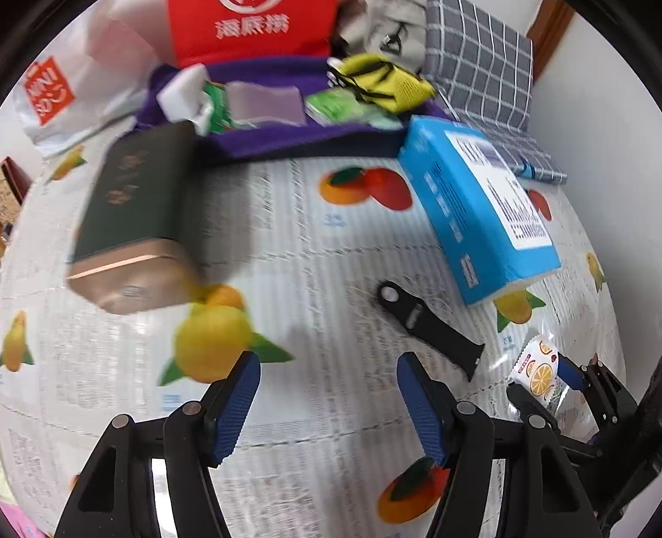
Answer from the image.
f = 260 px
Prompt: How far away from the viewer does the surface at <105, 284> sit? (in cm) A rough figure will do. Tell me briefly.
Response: Depth: 10 cm.

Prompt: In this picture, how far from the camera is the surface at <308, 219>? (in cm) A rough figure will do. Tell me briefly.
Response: About 19 cm from the camera.

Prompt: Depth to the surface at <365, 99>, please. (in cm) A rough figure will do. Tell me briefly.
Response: It's roughly 22 cm from the lens.

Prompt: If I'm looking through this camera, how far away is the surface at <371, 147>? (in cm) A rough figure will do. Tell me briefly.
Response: Around 22 cm.

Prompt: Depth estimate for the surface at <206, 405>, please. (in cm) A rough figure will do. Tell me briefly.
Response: The depth is 7 cm.

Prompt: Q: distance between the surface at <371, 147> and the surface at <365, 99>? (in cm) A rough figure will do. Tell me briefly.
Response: They're about 6 cm apart.

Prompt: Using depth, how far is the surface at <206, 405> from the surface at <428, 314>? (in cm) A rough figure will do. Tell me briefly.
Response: Best guess: 15 cm.

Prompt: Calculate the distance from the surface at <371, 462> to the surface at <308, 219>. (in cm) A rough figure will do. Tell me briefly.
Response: Somewhere around 17 cm.

